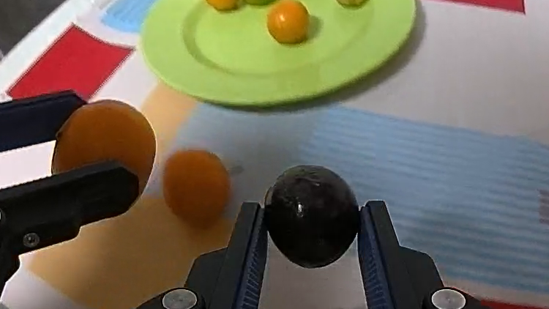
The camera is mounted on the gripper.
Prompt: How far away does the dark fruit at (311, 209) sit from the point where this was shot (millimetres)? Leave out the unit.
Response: 109

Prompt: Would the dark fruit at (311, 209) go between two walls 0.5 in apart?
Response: No.

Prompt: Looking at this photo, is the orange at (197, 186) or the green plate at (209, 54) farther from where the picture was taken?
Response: green plate

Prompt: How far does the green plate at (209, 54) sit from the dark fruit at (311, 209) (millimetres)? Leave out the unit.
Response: 246

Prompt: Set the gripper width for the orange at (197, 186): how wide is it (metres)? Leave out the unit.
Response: 0.035

